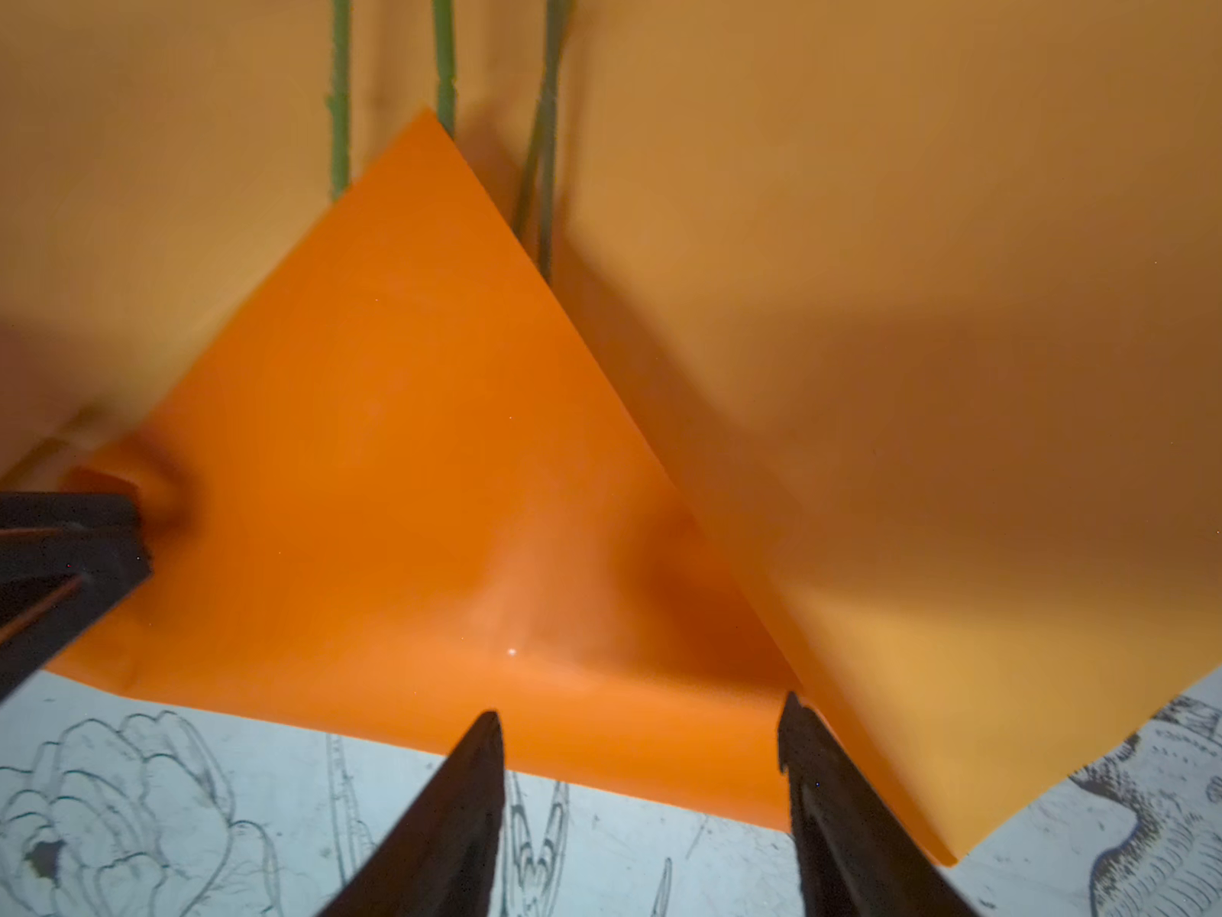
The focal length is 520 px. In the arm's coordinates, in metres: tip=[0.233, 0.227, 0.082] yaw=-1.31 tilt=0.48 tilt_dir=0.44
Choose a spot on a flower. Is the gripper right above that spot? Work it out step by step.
Flower: at (108, 832)
Where the gripper would land: (653, 638)
Error right in the picture ≈ -0.195 m
Error up in the picture ≈ -0.078 m
Picture right, in the arm's axes = (cos(yaw), sin(yaw)) = (cos(-1.31), sin(-1.31)) = (0.258, -0.966)
Picture up, in the arm's axes = (-sin(yaw), cos(yaw)) = (0.966, 0.258)
Move = error right × picture right + error up × picture up = -0.195 × (0.258, -0.966) + (-0.078) × (0.966, 0.258) = (-0.126, 0.168) m
Goal = tip + move = (0.233, 0.227) + (-0.126, 0.168) = (0.107, 0.395) m
Length of the move = √((-0.126)² + 0.168²) = 0.210 m
Lined up (within 0.02 m)? 0.210 ≥ 0.02, so no
